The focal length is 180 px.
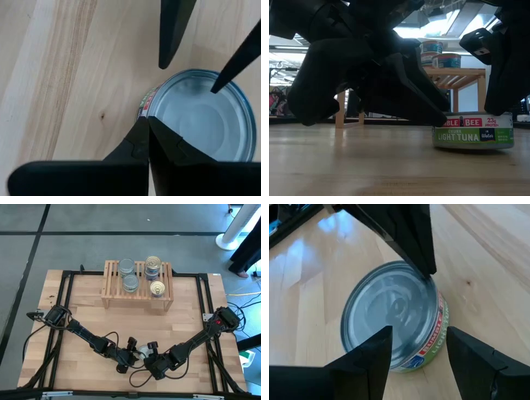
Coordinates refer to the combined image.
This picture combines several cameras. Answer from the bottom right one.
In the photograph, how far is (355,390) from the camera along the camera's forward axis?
3.6cm

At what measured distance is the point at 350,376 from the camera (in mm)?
34

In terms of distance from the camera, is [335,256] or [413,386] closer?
[413,386]

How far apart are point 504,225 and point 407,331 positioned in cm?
13.5

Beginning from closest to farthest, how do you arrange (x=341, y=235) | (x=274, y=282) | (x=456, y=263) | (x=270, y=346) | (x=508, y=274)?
1. (x=508, y=274)
2. (x=456, y=263)
3. (x=270, y=346)
4. (x=341, y=235)
5. (x=274, y=282)

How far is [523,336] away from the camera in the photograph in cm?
11.3

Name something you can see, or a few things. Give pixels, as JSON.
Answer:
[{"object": "silver-topped tuna tin", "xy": [393, 324]}]

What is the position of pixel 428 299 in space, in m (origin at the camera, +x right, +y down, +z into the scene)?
(0.019, -0.002, 0.117)

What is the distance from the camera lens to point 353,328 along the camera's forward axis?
0.454 ft

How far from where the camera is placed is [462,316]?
0.138 m

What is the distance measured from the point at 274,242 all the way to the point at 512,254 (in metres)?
0.473

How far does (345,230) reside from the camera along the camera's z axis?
0.293 metres

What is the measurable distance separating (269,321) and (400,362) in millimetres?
254

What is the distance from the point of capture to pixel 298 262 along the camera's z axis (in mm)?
318

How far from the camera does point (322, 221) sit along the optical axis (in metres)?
0.354

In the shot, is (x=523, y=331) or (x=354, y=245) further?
(x=354, y=245)

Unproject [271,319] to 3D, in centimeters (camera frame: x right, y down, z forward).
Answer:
(-19.4, 2.7, 26.9)

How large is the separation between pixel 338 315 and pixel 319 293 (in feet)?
0.202
